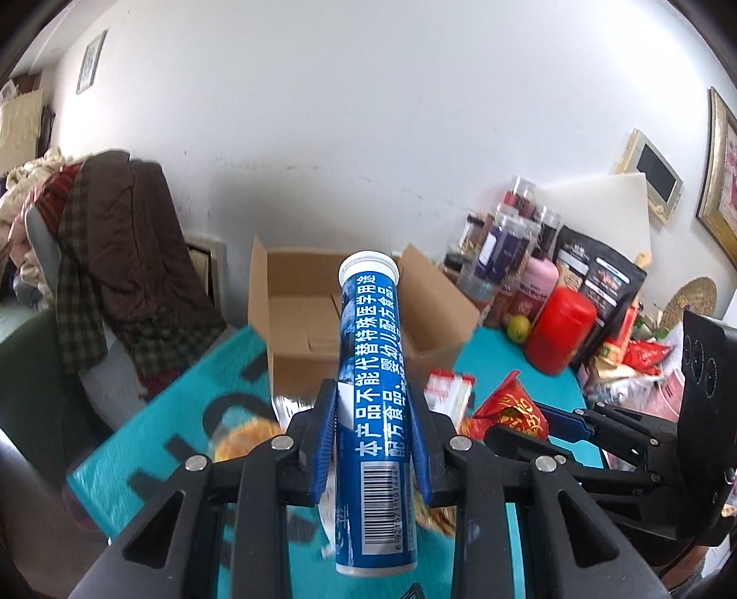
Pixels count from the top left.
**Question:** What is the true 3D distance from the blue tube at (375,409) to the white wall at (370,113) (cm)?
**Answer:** About 67.3 cm.

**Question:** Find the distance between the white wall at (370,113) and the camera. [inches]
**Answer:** About 22.6 in.

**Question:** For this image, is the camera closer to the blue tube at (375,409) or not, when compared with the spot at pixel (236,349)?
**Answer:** Yes.

